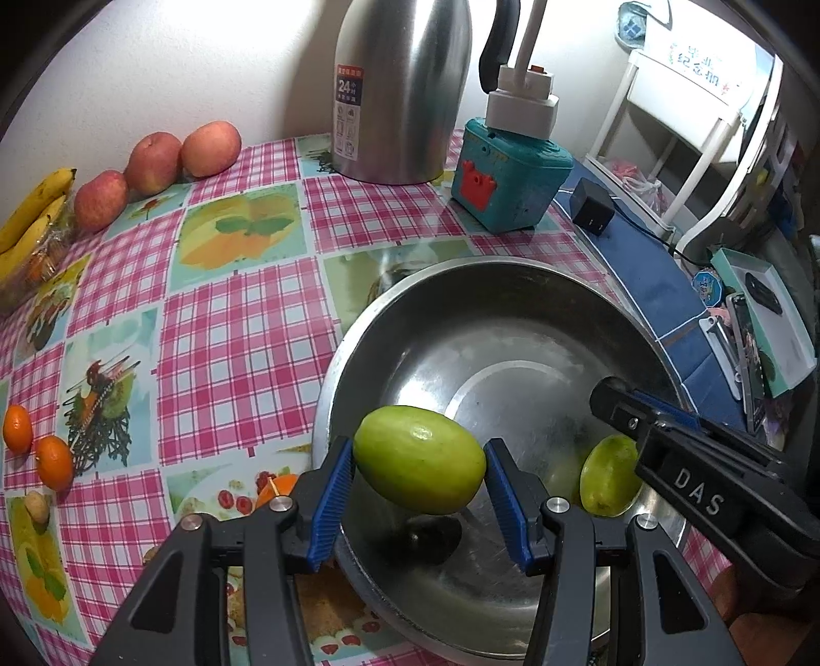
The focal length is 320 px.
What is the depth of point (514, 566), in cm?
13.4
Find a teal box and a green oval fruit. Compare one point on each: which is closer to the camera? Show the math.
Teal box: pixel (508, 177), depth ≈ 20.3 cm
Green oval fruit: pixel (416, 456), depth ≈ 9.9 cm
Comparison: 9.9 < 20.3
Closer: green oval fruit
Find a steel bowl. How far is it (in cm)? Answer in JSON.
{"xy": [505, 345], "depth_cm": 19.8}
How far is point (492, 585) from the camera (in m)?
0.128
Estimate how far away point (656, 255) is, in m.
0.313
